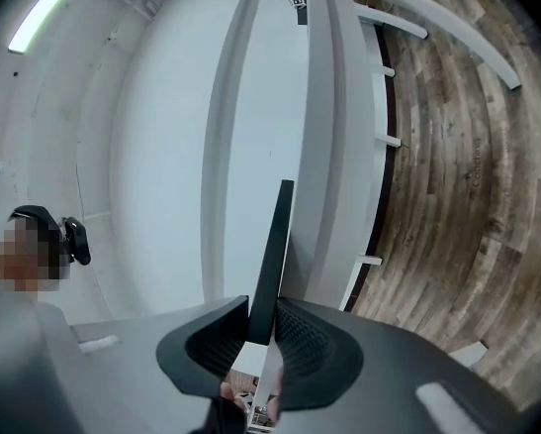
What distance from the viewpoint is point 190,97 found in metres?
0.94

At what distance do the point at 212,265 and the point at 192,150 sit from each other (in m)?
1.01

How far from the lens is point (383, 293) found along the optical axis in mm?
824

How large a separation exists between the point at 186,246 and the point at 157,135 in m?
1.03

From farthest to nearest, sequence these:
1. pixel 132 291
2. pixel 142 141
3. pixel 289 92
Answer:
pixel 132 291
pixel 142 141
pixel 289 92

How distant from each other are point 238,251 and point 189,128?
1076 mm

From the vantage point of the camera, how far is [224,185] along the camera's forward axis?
1150mm

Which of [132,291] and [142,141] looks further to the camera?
[132,291]

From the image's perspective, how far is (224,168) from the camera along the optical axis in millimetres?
1124

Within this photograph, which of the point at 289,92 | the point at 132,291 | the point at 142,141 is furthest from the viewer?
the point at 132,291

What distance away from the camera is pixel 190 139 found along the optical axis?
1004 millimetres

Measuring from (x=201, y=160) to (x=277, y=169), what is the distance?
1.863ft

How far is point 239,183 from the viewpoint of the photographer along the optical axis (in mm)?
1125

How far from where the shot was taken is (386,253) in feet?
2.84

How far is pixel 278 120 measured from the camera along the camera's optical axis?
99.2 centimetres

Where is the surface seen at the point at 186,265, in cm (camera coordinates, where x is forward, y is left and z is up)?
(122.3, 77.7, -43.8)

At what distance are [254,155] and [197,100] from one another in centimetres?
65.1

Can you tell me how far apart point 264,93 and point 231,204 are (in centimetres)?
90.2

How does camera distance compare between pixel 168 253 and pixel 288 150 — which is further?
pixel 168 253

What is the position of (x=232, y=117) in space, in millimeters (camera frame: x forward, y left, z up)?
(1038, 287, 780)

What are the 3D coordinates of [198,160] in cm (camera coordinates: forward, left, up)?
(102.1, 53.6, 43.2)

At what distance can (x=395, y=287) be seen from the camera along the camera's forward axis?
73.4 cm

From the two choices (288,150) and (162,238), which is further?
(162,238)
